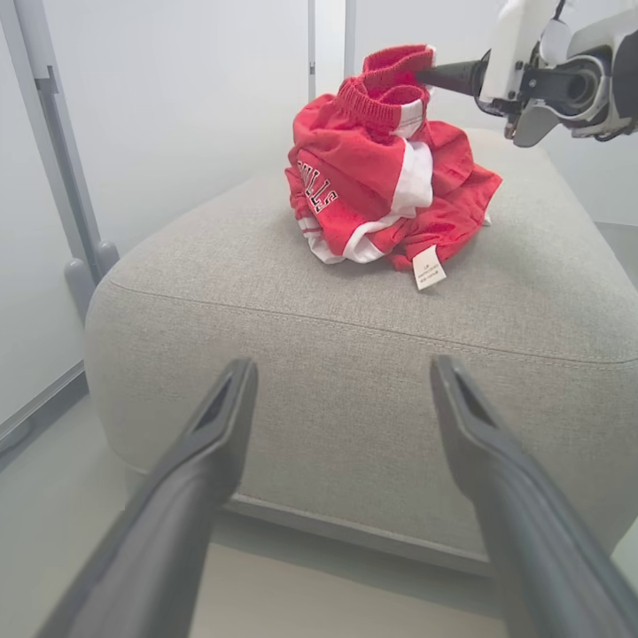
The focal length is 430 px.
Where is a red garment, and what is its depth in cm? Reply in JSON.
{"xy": [392, 189], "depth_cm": 35.0}
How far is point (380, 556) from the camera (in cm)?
54.0
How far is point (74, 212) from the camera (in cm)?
66.0
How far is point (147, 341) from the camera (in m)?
0.39
